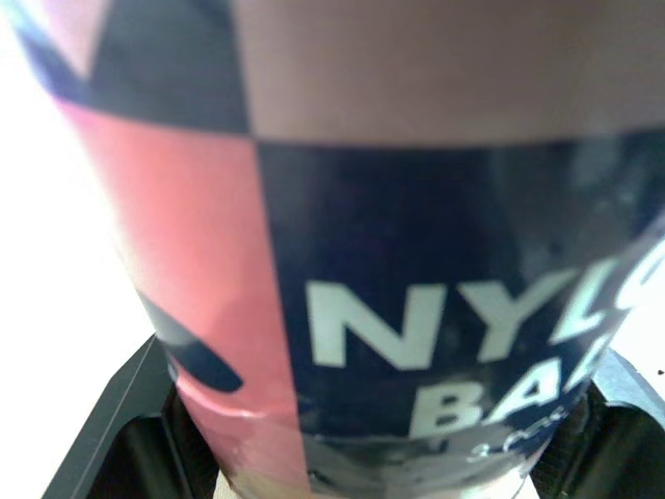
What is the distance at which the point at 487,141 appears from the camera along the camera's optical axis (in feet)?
0.114

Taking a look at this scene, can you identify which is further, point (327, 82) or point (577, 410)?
point (577, 410)

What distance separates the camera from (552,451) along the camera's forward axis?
2.58 inches

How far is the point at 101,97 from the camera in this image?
3.8 centimetres

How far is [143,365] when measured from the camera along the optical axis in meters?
0.066

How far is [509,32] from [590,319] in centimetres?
3.6

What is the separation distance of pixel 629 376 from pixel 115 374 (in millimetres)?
80

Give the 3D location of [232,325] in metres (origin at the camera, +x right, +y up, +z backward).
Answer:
(-0.012, -0.009, -0.049)

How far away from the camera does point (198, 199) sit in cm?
4.0

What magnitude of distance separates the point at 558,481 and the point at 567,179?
0.181ft

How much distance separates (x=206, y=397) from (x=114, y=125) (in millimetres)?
36

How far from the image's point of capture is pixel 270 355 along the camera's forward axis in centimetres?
5.1

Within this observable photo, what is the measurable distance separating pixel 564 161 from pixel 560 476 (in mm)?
56

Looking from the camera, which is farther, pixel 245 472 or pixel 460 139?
pixel 245 472

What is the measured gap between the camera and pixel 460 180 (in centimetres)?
3.6

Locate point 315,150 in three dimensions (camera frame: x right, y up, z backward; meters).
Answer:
(-0.002, 0.009, -0.036)

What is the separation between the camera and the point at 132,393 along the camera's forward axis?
61mm

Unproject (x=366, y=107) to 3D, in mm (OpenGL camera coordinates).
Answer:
(3, 12, -34)

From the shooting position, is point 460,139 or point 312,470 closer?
point 460,139

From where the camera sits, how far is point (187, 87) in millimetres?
35
